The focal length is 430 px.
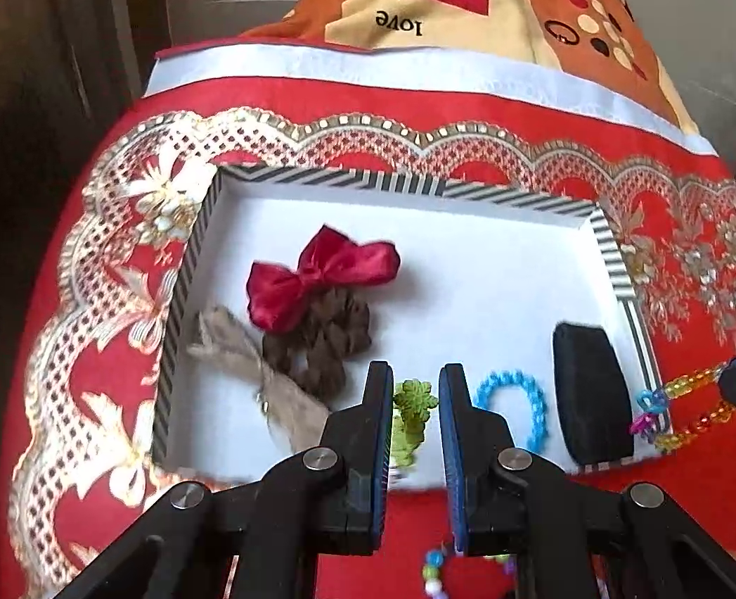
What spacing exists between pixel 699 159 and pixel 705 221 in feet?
0.333

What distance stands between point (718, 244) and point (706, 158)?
0.448 ft

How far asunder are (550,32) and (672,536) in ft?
1.828

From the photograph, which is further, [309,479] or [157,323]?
[157,323]

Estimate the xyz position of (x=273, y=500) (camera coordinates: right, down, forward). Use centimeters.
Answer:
(-1.7, 3.4, 6.7)

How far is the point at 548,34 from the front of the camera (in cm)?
42.6

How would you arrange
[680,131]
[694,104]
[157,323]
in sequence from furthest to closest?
1. [694,104]
2. [680,131]
3. [157,323]

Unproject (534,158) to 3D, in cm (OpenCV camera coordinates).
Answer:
(15.7, -13.4, 37.6)

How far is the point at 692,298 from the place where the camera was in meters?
0.349

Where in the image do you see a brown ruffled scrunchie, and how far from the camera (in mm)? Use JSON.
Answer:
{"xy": [327, 339], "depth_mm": 269}

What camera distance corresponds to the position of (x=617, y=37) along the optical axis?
448 mm

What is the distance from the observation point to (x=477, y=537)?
0.064 m

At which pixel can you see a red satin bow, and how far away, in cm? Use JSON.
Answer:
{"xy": [323, 276], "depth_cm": 28.6}

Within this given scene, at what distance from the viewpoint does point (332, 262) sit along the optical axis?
0.296 m

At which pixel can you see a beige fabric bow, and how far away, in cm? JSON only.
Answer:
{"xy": [250, 364], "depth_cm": 24.4}

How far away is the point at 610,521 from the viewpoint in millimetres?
61

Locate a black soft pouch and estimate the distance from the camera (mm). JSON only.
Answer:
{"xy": [591, 394], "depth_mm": 258}

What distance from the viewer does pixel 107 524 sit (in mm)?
208

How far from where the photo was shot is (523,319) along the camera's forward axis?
0.313 meters

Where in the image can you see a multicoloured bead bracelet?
(463, 598)

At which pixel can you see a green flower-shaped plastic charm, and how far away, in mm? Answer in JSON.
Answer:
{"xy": [410, 419], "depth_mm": 124}

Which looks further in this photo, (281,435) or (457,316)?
(457,316)

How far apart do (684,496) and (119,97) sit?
86.9 cm
